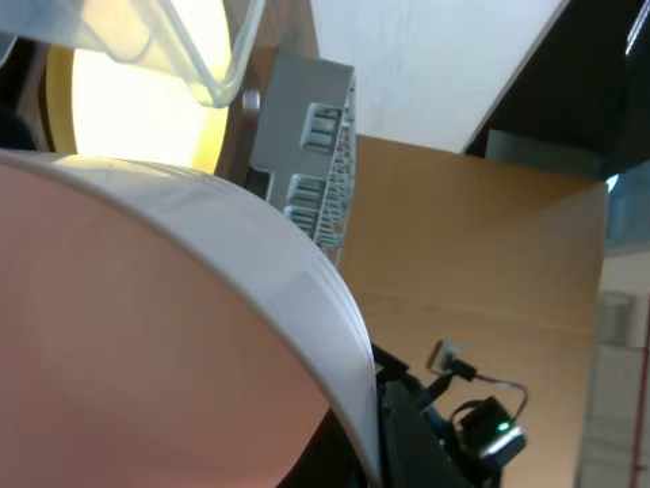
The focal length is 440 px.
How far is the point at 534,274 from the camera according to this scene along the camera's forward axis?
3.551ft

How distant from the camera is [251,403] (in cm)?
12.8

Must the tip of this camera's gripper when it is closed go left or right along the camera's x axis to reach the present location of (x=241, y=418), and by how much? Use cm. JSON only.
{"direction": "left", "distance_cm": 3.2}

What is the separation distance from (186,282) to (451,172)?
3.609 ft

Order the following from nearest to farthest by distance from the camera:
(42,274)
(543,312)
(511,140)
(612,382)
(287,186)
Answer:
(42,274) → (287,186) → (543,312) → (511,140) → (612,382)

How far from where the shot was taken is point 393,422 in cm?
7.0

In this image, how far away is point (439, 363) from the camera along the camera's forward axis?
1.781 ft

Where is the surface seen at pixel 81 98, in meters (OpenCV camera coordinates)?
(-0.125, -0.076, 0.240)

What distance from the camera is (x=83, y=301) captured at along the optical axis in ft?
0.390

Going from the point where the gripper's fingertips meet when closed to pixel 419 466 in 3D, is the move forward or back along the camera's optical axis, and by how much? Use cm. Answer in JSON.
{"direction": "back", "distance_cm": 3.8}

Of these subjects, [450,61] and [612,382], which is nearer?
[450,61]

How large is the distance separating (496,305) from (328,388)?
1.115 meters

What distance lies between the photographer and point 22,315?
4.56 inches

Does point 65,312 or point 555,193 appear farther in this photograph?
point 555,193

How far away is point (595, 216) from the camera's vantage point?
42.70 inches

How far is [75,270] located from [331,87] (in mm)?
487

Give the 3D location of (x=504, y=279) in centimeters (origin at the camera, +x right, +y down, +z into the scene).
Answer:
(46.1, 9.2, 108.8)

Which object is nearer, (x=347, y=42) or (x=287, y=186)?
(x=287, y=186)

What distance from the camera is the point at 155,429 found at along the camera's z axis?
0.134 m

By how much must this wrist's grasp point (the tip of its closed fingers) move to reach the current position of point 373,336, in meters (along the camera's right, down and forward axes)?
(0.115, 0.200, 1.011)

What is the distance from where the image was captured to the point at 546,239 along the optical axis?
109.0 cm

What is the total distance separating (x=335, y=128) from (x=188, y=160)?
0.228 m

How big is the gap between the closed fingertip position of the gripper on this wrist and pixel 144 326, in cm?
6.6

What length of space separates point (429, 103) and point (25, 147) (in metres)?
0.844

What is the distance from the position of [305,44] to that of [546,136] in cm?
75.8

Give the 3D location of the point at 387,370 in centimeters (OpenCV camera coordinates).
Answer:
(7.9, 15.8, 54.2)

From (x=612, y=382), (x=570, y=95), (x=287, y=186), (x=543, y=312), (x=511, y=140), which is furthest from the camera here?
(x=612, y=382)
